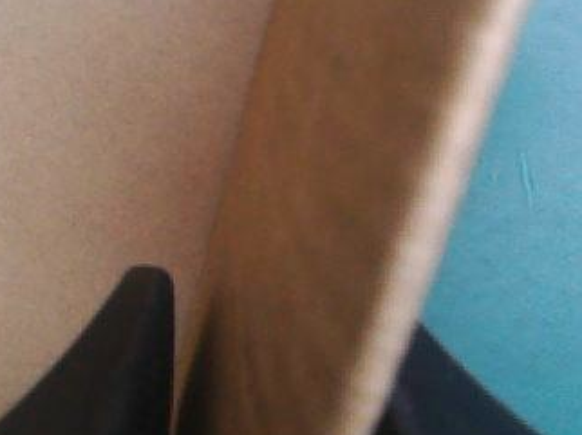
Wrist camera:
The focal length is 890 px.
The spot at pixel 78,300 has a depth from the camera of 18 centimeters.
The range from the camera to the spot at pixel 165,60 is 16 centimeters.
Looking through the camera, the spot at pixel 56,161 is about 17 centimeters away.
